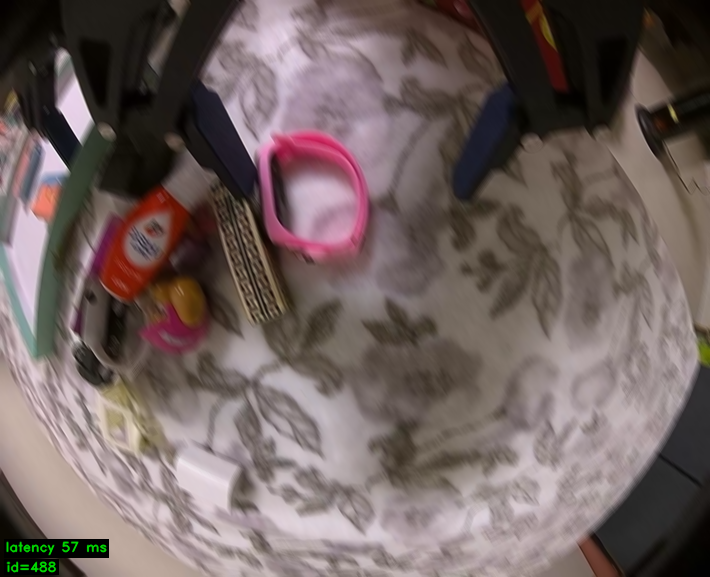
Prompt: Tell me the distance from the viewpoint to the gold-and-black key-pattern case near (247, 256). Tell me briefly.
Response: It's roughly 11.7 cm from the lens.

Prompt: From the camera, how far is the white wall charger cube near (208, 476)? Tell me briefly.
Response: 11.6 cm or so.

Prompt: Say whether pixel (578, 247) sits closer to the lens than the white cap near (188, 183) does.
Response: No.

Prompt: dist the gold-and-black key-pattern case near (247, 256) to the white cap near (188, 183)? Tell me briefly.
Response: That's roughly 4.3 cm.

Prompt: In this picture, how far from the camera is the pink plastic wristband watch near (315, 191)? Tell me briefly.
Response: I'd estimate 13.0 cm.

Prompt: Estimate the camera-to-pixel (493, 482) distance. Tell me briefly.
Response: Its depth is about 14.0 cm.

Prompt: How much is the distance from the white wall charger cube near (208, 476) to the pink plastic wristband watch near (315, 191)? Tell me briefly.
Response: Estimated: 18.4 cm.

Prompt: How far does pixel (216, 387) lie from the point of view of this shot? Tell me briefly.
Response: The camera is 13.6 cm from pixel (216, 387).

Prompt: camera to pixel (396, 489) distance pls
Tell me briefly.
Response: Roughly 13.9 cm from the viewpoint.

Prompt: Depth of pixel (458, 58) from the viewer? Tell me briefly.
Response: Somewhere near 12.3 cm.

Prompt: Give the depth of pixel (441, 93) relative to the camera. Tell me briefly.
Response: Around 12.6 cm.

